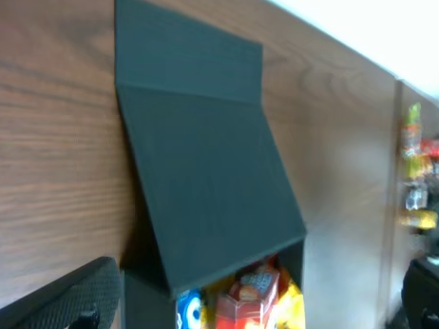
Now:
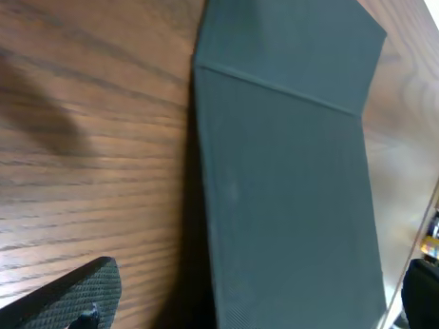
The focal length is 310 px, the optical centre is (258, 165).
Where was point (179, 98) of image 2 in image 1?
[109, 103]
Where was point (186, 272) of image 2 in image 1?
[143, 211]
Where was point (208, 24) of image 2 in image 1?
[118, 63]
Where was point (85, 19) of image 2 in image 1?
[53, 72]
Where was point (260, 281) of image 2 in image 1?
[175, 192]
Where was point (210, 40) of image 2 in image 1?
[122, 71]
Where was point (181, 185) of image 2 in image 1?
[125, 154]
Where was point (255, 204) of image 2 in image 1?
[165, 153]
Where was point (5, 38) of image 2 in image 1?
[20, 85]
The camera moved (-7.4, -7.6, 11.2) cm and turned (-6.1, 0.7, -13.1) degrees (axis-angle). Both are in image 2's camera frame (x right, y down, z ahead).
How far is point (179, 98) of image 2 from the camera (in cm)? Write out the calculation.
In image 1: (109, 103)
Lens distortion: small
Corrected for the turn = (109, 103) rotated by (6.1, -0.7, 13.1) degrees = (122, 33)
Shift in y = 33 - 98 = -65 px
Pixels from centre = 33 - 165 = -132 px
Depth = (focal length * move down - pixels from centre * move ahead) / shift = (310 * (-7.6) - (-132) * 11.2) / (-65) = (-2356 - (-1478.4)) / (-65) = -877.6 / (-65) = 13.5 cm
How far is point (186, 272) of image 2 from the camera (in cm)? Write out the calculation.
In image 1: (143, 211)
Lens distortion: small
Corrected for the turn = (143, 211) rotated by (6.1, -0.7, 13.1) degrees = (136, 151)
Shift in y = 151 - 272 = -121 px
Pixels from centre = 151 - 165 = -14 px
Depth = (focal length * move down - pixels from centre * move ahead) / shift = (310 * (-7.6) - (-14) * 11.2) / (-121) = (-2356 - (-156.8)) / (-121) = -2199.2 / (-121) = 18.2 cm
